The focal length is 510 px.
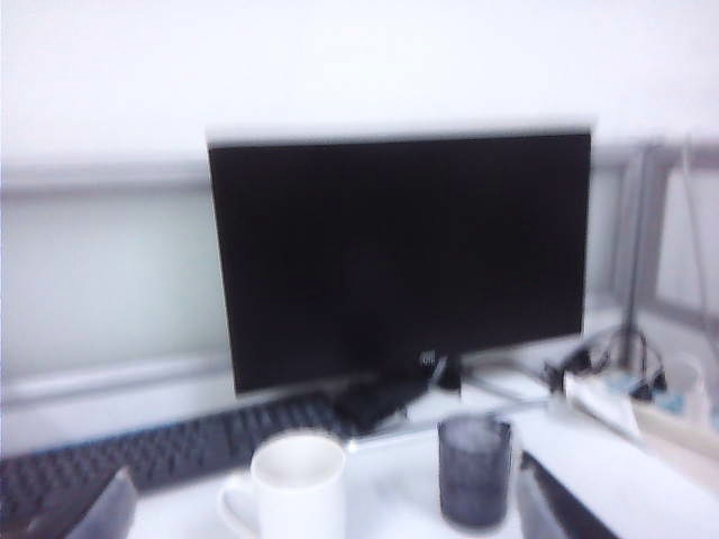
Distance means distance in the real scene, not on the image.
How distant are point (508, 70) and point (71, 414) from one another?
800 mm

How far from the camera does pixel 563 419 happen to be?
74.0 cm

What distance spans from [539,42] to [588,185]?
24.4cm

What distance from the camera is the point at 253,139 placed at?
593 millimetres

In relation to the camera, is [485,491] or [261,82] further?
[261,82]

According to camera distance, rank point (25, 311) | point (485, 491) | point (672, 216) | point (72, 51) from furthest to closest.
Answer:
point (672, 216) → point (25, 311) → point (72, 51) → point (485, 491)

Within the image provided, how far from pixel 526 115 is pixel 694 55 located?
14.26 inches

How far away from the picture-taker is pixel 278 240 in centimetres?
62.9

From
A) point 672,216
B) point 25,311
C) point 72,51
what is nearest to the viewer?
point 72,51

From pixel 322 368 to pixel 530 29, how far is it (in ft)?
1.97

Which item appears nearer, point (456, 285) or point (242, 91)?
point (242, 91)

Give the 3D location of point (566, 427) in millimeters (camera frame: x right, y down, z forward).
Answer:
(278, 220, 720)

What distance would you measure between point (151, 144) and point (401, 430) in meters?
0.51

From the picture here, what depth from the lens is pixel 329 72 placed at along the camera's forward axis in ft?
2.31

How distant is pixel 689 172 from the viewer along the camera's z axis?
0.84m

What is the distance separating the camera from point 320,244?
64.6cm

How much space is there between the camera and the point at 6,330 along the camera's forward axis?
65.0 centimetres

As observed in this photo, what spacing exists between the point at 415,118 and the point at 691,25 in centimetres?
54.9

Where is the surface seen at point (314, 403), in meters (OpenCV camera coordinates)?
(-0.081, 0.195, 0.747)

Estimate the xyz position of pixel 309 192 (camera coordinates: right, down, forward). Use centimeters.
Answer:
(-7.3, -9.6, 62.5)

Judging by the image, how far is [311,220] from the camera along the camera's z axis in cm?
63.5

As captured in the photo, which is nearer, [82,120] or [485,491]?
[485,491]

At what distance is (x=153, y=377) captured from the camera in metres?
0.71
